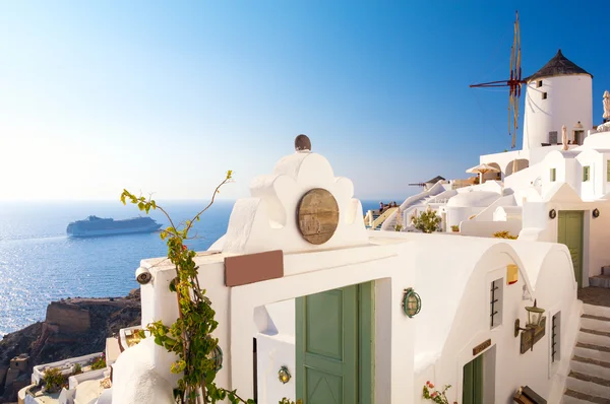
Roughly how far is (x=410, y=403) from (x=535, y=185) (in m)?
25.2

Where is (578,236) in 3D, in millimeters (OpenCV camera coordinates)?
(7924, 985, 11695)

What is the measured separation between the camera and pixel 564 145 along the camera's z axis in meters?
25.1

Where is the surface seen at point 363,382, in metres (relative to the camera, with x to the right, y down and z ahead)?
(0.63, 1.95, 4.36)

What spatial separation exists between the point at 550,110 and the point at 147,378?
134 ft

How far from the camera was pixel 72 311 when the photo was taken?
41.4 m

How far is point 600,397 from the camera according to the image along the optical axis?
7855 mm

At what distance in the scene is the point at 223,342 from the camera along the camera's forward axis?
2.83 meters

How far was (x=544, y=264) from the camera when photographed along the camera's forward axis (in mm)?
8195

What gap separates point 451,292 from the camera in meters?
6.06

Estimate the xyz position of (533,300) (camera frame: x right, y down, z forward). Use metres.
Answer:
(4.40, 1.91, 7.80)

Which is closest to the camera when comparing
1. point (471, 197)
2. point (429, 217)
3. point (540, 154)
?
point (429, 217)

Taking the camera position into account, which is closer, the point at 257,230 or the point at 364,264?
the point at 257,230

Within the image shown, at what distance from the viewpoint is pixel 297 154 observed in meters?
3.57

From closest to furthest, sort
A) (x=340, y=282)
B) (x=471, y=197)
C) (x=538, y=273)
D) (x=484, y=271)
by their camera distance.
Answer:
(x=340, y=282) → (x=484, y=271) → (x=538, y=273) → (x=471, y=197)

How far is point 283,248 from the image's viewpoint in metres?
3.28

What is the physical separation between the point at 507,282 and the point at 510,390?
203 centimetres

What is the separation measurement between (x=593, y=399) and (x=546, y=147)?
28.6 metres

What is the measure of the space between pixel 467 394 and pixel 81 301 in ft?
150

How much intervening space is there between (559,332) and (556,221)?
308 centimetres

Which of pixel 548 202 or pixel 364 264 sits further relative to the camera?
pixel 548 202

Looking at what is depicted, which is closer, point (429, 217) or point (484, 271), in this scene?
point (484, 271)

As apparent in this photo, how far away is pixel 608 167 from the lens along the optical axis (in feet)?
60.6
